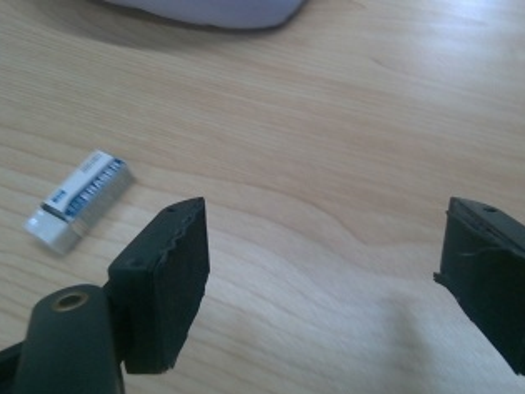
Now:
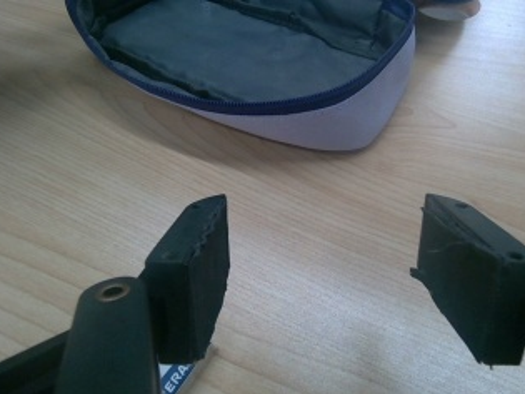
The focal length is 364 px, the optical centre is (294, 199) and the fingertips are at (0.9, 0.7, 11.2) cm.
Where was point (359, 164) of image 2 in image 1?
[279, 42]
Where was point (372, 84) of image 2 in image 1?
out of view
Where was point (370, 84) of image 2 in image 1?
out of view
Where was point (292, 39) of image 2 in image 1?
out of view
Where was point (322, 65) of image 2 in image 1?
out of view
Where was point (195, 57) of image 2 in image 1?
out of view
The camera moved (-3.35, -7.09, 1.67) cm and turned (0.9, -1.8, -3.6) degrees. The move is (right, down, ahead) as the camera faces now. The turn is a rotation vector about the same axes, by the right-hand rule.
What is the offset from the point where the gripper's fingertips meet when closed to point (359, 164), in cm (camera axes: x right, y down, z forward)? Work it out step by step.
In image 1: (279, 42)
Lens distortion: small
With the camera's turn undone = (279, 42) rotated by (-0.9, 1.8, 3.6) degrees = (300, 49)
Shift in y = 49 − 164 = -115 px
Pixels from centre = 49 − 199 = -150 px
Depth = (focal length × move down − pixels from centre × move ahead) / shift = (364 × (-7.09) − (-150) × 1.67) / (-115) = (-2580.76 − (-250.5)) / (-115) = -2330.26 / (-115) = 20.3 cm
Right of the camera = (x − centre x) × depth / focal length = (359 − 294) × 20.3 / 364 = 3.6 cm
Down from the camera = (y − centre y) × depth / focal length = (164 − 199) × 20.3 / 364 = -2.0 cm
Offset = (right, down, depth) − fingertips = (3.6, -2.0, 20.3) − (0.9, 0.7, 11.2) = (2.7, -2.7, 9.1) cm
Between the fingers? no
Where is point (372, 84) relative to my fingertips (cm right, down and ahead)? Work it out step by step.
In image 1: out of view, so can't triangulate
Depth ≈ 17.5 cm
Right of the camera = (x − centre x) × depth / focal length = (372 − 294) × 17.5 / 364 = 3.8 cm
Down from the camera = (y − centre y) × depth / focal length = (84 − 199) × 17.5 / 364 = -5.5 cm
Offset = (right, down, depth) − fingertips = (3.8, -5.5, 17.5) − (0.9, 0.7, 11.2) = (2.9, -6.2, 6.3) cm
Between the fingers? no
